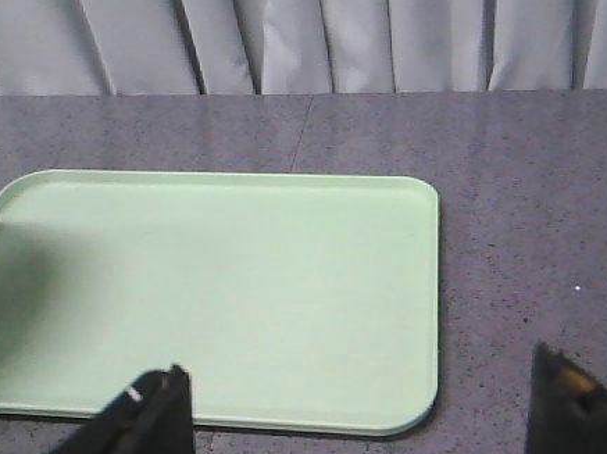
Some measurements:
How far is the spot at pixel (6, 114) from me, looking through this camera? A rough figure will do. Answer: Roughly 78 centimetres from the viewpoint.
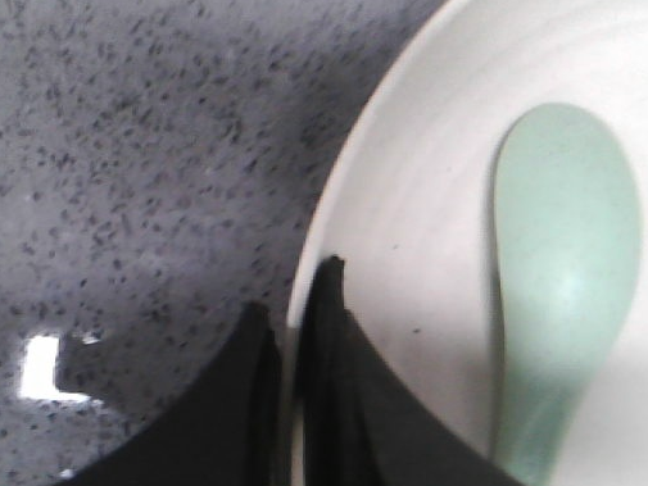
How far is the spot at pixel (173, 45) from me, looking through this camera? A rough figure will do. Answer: Roughly 16 centimetres from the viewpoint.
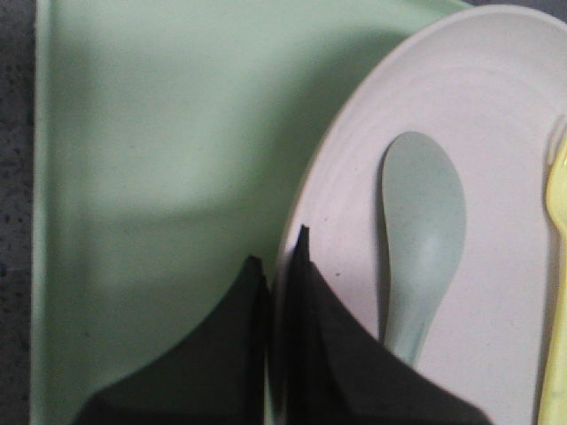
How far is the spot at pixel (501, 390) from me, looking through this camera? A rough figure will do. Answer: Roughly 20 centimetres from the viewpoint.
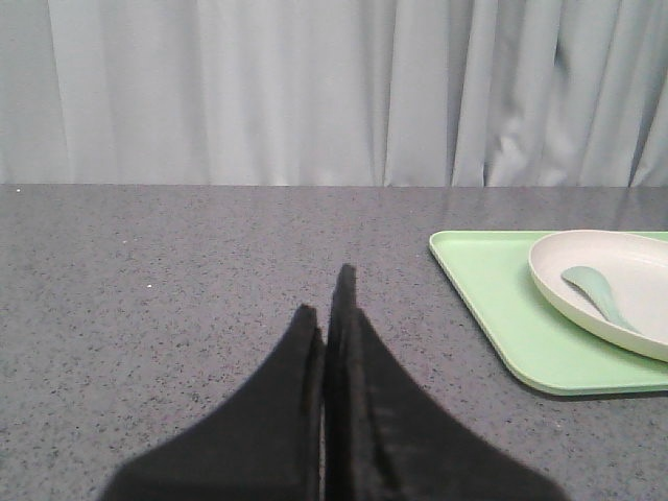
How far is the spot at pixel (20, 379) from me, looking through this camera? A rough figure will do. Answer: Roughly 36 centimetres from the viewpoint.
